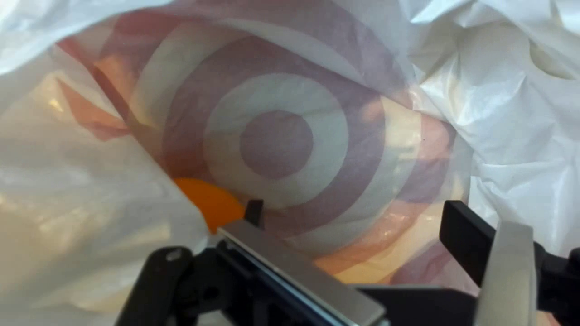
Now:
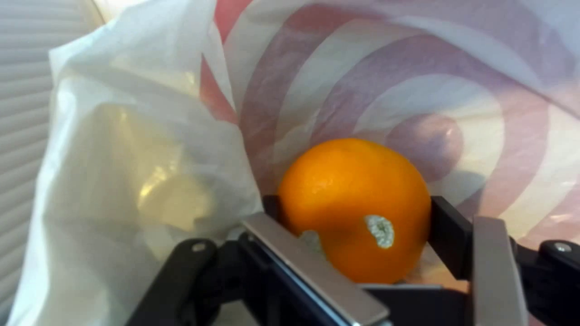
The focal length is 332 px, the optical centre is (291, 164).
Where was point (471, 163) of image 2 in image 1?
[323, 154]
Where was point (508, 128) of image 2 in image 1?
[349, 120]
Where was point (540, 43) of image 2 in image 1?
[361, 39]
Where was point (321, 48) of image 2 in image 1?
[158, 53]
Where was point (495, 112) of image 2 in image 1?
[335, 106]
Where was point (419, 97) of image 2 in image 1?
[263, 95]
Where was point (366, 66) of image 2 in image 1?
[206, 69]
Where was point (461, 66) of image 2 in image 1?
[296, 64]
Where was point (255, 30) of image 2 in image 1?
[86, 37]
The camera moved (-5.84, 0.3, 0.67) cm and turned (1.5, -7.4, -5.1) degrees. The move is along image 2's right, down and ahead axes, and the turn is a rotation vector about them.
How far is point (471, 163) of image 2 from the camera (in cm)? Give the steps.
In image 1: (323, 154)
Lens distortion: small
With the camera's turn undone = (323, 154) rotated by (-1.5, 7.4, 5.1) degrees = (367, 167)
Parallax in x = 367 - 471 = -104 px
Pixels from centre = 367 - 291 = 76 px
Depth = (focal length · move right - pixels from centre · move ahead) / parallax = (332 · (-5.84) - 76 · 0.67) / (-104) = (-1938.88 - 50.92) / (-104) = -1989.8 / (-104) = 19.1 cm
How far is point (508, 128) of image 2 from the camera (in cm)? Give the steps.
In image 1: (349, 120)
Lens distortion: small
With the camera's turn undone = (349, 120) rotated by (-1.5, 7.4, 5.1) degrees = (398, 135)
Parallax in x = 398 - 508 = -110 px
Pixels from centre = 398 - 291 = 107 px
Depth = (focal length · move right - pixels from centre · move ahead) / parallax = (332 · (-5.84) - 107 · 0.67) / (-110) = (-1938.88 - 71.69) / (-110) = -2010.57 / (-110) = 18.3 cm
